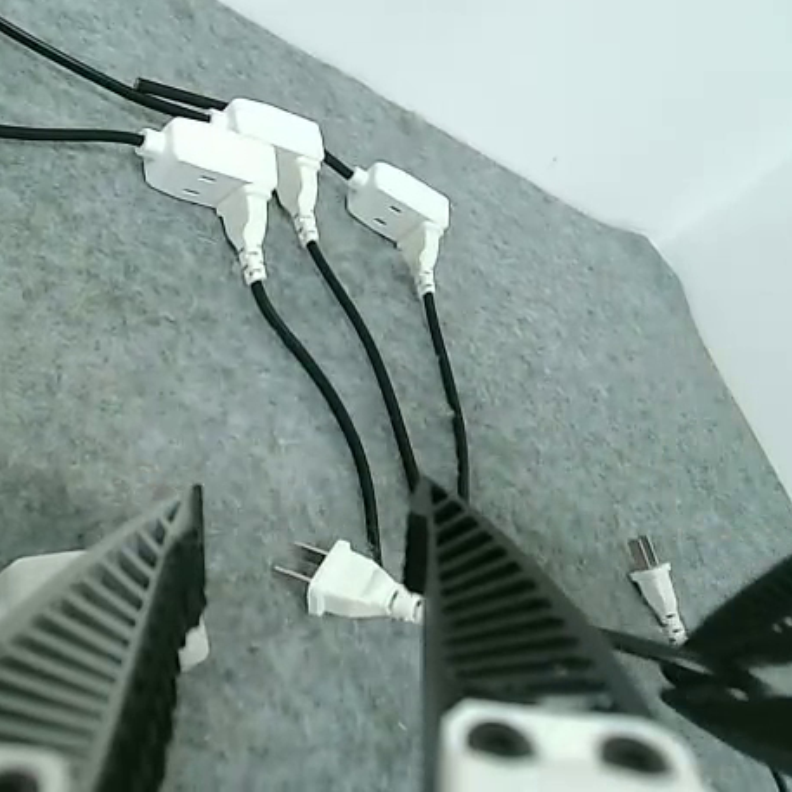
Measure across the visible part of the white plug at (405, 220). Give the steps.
Real size: about 3.6 cm
Endpoints: (385, 238), (437, 193)
Size in pixels = sqrt((437 - 385)^2 + (238 - 193)^2) = 69 px
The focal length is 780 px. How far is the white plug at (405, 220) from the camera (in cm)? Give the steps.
Distance from the camera = focal length * real size / size in pixels = 780 * 3.6 / 69 = 40.7 cm
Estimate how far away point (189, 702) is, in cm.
21.0
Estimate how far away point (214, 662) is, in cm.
22.1
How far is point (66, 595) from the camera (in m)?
0.096
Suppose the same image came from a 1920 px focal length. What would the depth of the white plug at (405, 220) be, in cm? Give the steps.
Distance from the camera = focal length * real size / size in pixels = 1920 * 3.6 / 69 = 100.2 cm
